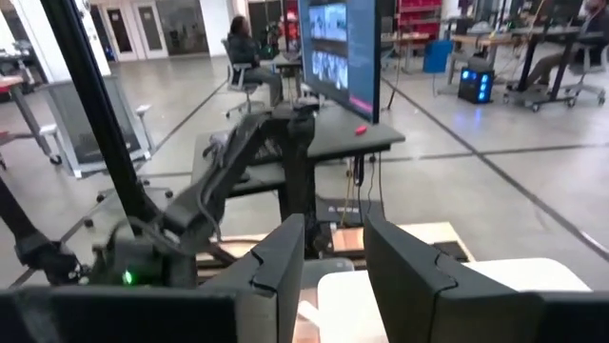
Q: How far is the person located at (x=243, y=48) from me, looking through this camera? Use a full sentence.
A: The estimated depth of the person located at (x=243, y=48) from the camera is 12.1 feet.
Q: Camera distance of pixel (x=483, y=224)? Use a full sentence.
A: The distance from the camera to pixel (x=483, y=224) is 7.1 feet.
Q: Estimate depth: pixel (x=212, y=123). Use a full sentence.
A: Measured from the camera, pixel (x=212, y=123) is 14.3 feet away.
